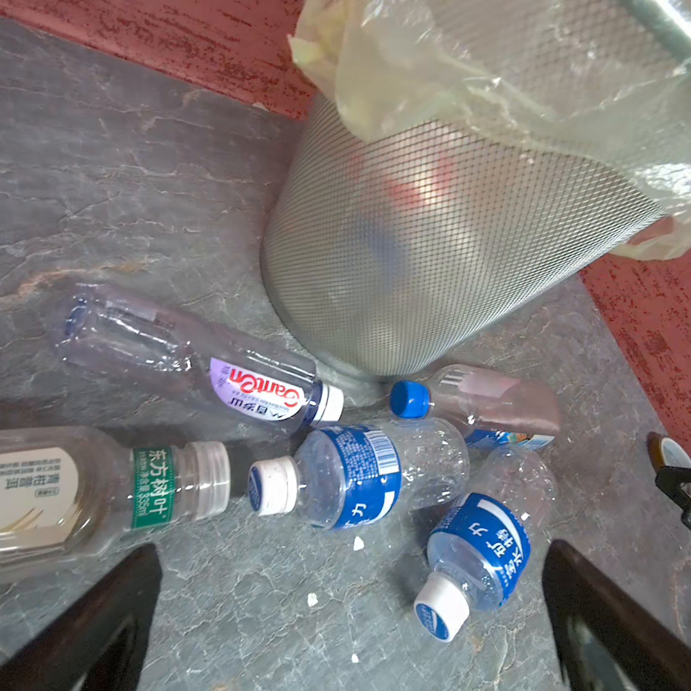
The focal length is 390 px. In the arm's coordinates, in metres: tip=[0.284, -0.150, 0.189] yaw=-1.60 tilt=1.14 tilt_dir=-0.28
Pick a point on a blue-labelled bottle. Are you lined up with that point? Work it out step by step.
Blue-labelled bottle: at (479, 543)
Going straight down, the gripper lands at: (198, 608)
Offset right in the picture ≈ 0.168 m
Offset up in the picture ≈ 0.035 m
Picture right, in the arm's axes = (cos(yaw), sin(yaw)) = (cos(-1.60), sin(-1.60)) = (-0.029, -1.000)
Picture up, in the arm's axes = (-sin(yaw), cos(yaw)) = (1.000, -0.029)
Move = offset right × picture right + offset up × picture up = 0.168 × (-0.029, -1.000) + 0.035 × (1.000, -0.029) = (0.030, -0.169) m
New position = tip + move = (0.284, -0.150) + (0.030, -0.169) = (0.314, -0.319) m
Distance to move = √(0.030² + (-0.169)²) = 0.172 m
Lined up (within 0.02 m)? 0.172 ≥ 0.02, so no
